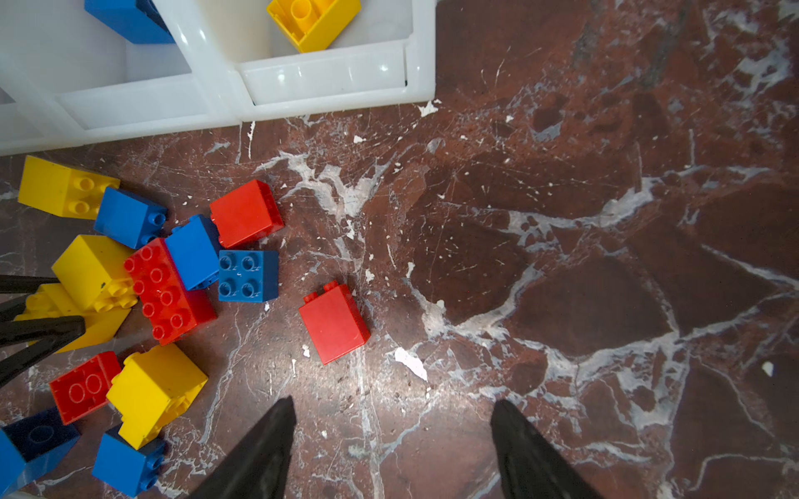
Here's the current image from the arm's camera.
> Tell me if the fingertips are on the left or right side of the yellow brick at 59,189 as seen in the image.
right
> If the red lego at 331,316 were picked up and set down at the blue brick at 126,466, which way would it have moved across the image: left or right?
left
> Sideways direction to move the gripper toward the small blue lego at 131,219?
left
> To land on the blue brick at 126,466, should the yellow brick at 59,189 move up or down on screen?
down
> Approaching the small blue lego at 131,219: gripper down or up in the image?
up
